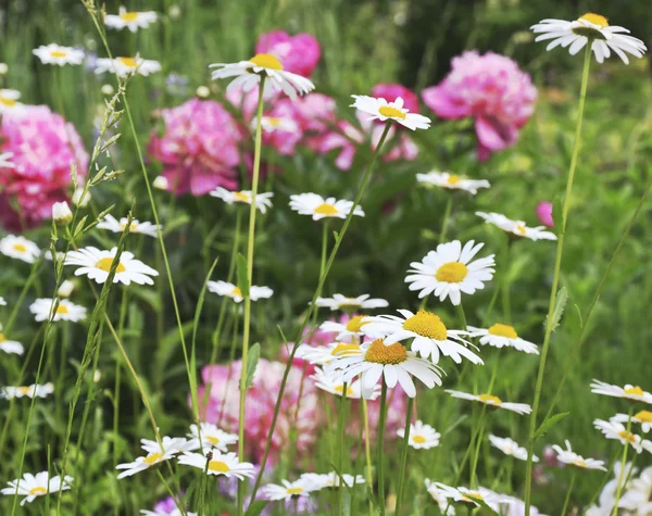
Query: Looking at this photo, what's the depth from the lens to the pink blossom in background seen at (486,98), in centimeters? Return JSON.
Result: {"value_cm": 124.5}
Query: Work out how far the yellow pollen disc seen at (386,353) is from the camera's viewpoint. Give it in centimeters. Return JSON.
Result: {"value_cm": 56.4}
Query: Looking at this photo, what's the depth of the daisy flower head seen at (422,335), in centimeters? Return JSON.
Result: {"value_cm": 56.3}
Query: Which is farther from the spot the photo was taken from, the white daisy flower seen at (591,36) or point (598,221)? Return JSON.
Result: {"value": "point (598,221)"}
